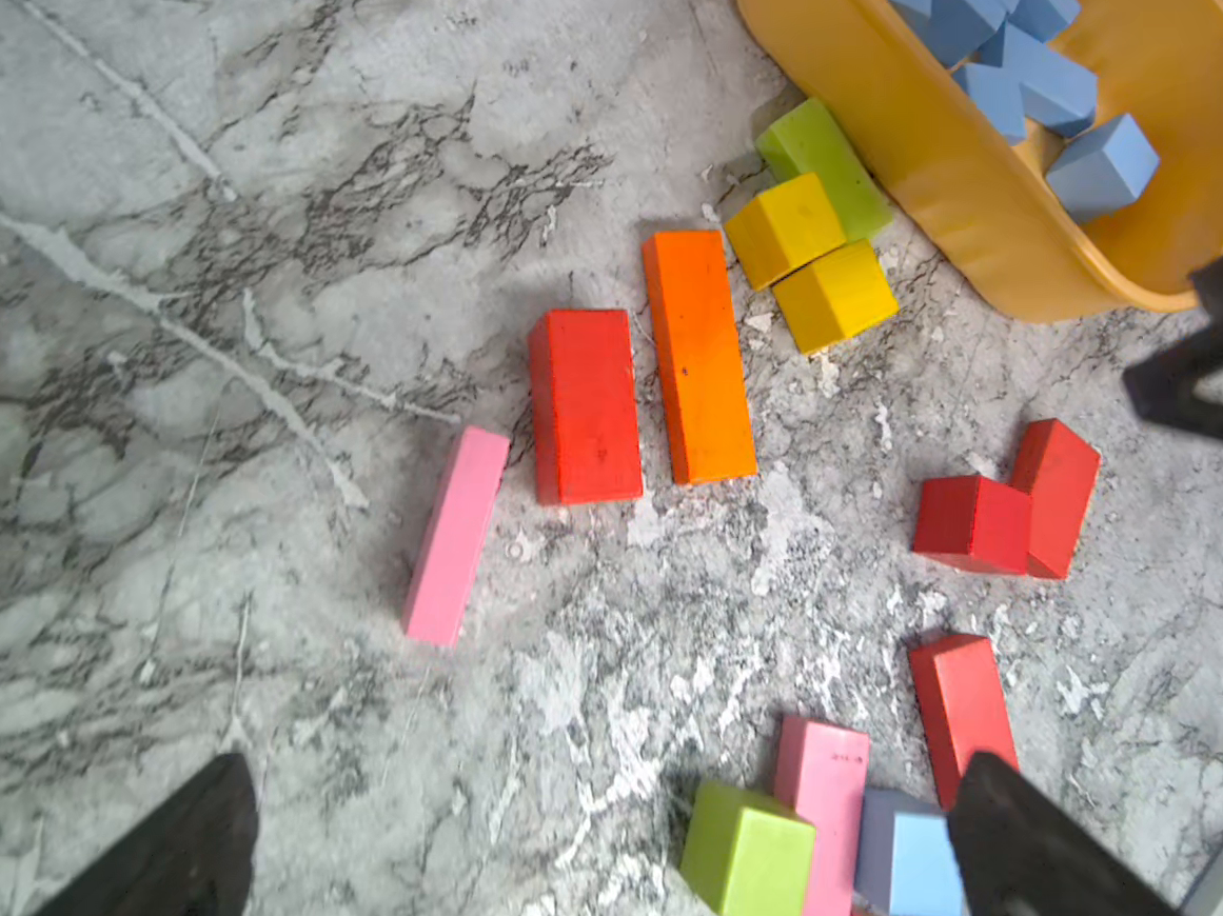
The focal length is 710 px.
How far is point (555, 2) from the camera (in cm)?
27.6
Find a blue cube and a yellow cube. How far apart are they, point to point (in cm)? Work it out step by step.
Blue cube: at (1107, 165), depth ≈ 32.0 cm
Yellow cube: at (784, 231), depth ≈ 25.8 cm
Offset across the image ≈ 16.7 cm
Depth offset = 32.0 - 25.8 = 6.2 cm
Straight-line distance = √(offset across the image² + depth offset²) = √(16.7² + 6.2²) = 17.8 cm
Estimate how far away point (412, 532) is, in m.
0.227
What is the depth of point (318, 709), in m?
0.210
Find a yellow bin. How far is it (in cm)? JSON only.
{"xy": [1163, 42], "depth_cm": 32.8}
